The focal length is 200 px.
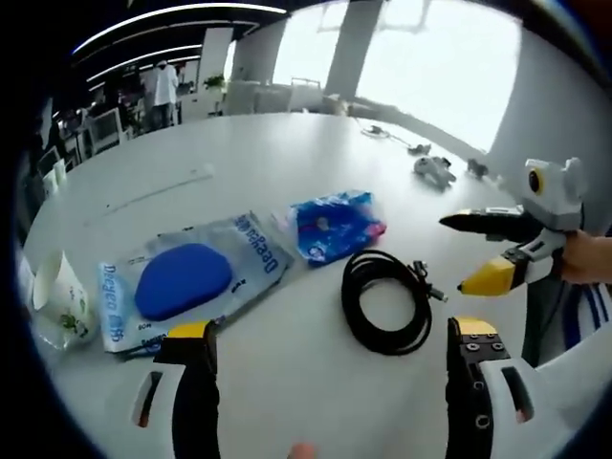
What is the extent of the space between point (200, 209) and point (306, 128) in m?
0.567

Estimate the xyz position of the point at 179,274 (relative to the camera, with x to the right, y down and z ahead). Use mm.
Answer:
(-142, 38, 157)

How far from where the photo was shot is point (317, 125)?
2.446 ft

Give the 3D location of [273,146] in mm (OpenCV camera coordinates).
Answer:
(-132, -227, 468)

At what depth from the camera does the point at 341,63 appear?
77.80 inches

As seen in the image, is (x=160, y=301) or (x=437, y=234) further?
(x=437, y=234)

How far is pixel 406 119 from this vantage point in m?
1.813

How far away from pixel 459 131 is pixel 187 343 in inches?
88.95

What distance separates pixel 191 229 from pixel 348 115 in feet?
6.735

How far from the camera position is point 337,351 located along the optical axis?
6.05 inches

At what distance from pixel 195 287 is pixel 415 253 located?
27.4 cm

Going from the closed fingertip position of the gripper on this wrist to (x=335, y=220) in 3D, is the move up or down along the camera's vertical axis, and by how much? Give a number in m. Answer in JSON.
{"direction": "up", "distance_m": 0.071}

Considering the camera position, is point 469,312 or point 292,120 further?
point 292,120

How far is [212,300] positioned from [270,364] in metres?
0.077

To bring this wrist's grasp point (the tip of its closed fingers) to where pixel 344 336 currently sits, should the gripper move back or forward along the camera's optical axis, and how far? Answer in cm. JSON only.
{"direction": "forward", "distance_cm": 4.2}

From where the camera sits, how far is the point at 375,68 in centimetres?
175.2

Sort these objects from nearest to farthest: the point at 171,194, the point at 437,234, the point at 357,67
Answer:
the point at 171,194, the point at 437,234, the point at 357,67

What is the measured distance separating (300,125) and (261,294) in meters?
0.709

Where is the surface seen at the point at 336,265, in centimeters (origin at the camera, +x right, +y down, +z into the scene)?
(1.1, 3.3, 22.6)

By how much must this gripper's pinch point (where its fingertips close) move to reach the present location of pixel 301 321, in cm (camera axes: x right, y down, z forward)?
(-1.9, 2.6, 4.4)

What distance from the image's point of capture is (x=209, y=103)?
2.052m

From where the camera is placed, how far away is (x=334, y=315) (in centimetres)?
18.0

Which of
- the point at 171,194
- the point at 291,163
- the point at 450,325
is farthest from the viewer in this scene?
the point at 291,163

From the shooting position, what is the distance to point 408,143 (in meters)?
0.892

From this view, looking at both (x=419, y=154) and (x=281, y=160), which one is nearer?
(x=281, y=160)

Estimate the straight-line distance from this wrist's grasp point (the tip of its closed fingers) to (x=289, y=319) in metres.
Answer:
0.058

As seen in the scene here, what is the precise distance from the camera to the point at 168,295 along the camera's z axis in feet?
0.454
